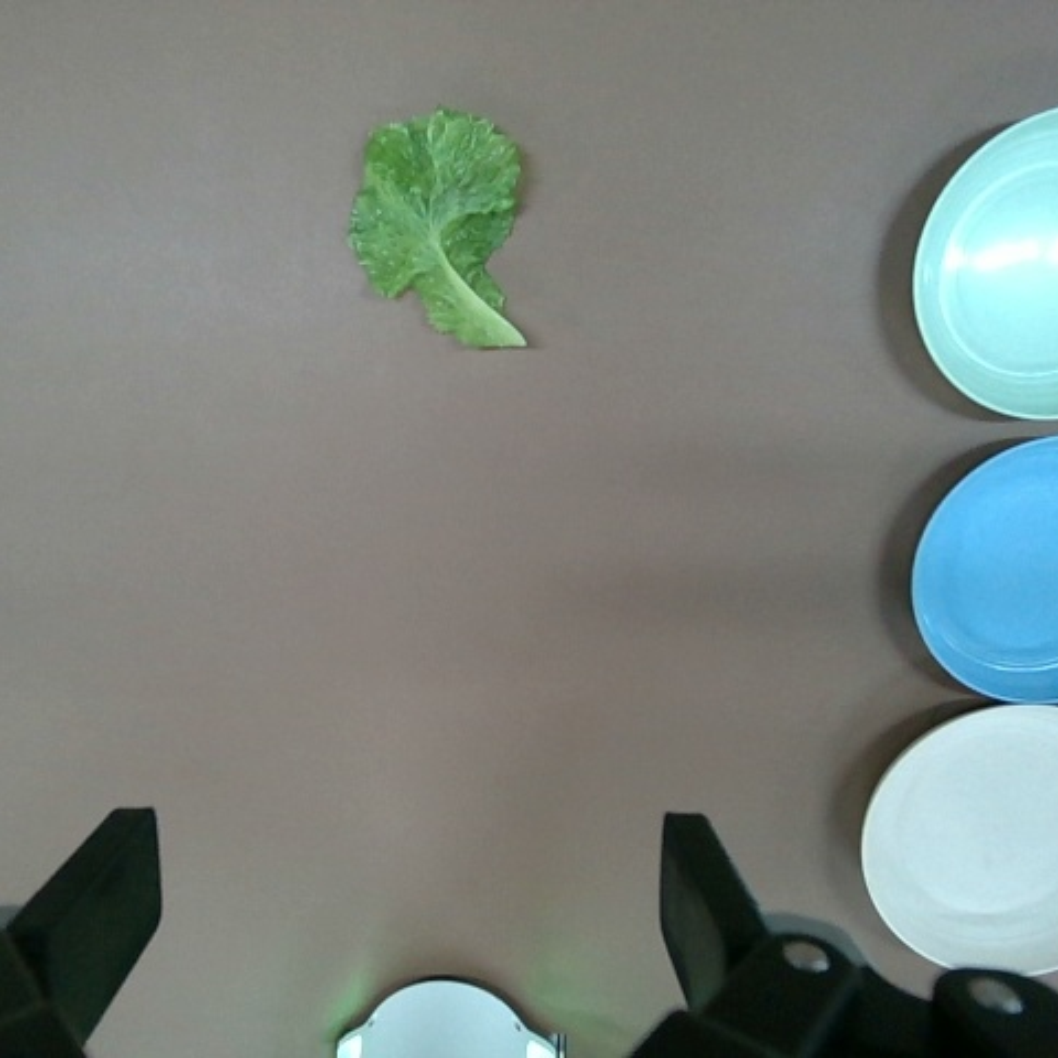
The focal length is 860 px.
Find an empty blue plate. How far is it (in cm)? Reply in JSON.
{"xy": [1041, 567], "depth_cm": 62.1}
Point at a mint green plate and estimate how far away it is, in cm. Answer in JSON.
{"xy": [1041, 261], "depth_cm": 57.0}
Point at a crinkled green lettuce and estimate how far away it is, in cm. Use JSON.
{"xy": [441, 219], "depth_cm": 58.1}
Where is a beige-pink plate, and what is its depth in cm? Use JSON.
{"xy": [1012, 836], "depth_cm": 67.0}
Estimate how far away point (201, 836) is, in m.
0.710
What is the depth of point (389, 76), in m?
0.572
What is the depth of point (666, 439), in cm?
61.9
